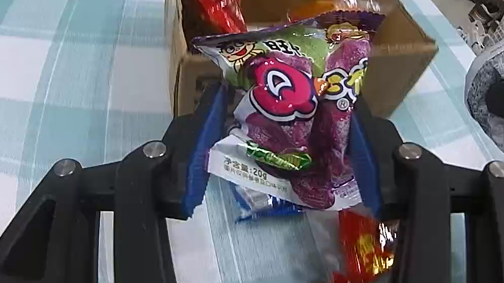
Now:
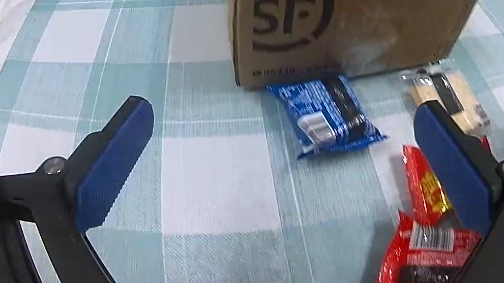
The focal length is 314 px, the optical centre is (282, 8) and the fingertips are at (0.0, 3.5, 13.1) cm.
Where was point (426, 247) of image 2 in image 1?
out of view
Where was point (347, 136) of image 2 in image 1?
[284, 204]
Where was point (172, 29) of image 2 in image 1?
[113, 71]
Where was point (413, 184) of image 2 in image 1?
[348, 246]
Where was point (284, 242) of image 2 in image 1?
out of view
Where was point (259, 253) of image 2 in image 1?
out of view
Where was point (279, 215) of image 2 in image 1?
[219, 271]
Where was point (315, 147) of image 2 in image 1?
[253, 213]
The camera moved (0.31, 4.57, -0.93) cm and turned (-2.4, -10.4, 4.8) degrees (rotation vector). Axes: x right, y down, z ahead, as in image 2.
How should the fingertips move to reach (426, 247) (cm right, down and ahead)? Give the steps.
Same point in image 1: out of view, so can't triangulate
Estimated depth ≈ 14.8 cm
Right of the camera ≈ 9.8 cm
Down from the camera ≈ 16.2 cm
Offset = (right, down, depth) - fingertips = (9.8, 16.2, 14.8) - (0.0, 3.5, 13.1) = (9.8, 12.7, 1.7) cm
Would the fingertips close on that exact spot? no
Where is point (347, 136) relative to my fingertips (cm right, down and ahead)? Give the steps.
Same point in image 1: (284, 204)
Lens distortion: too large to triangulate
Estimated depth ≈ 23.6 cm
Right of the camera ≈ 5.3 cm
Down from the camera ≈ 10.4 cm
Offset = (right, down, depth) - fingertips = (5.3, 10.4, 23.6) - (0.0, 3.5, 13.1) = (5.3, 6.9, 10.5) cm
Would the fingertips close on that exact spot? no
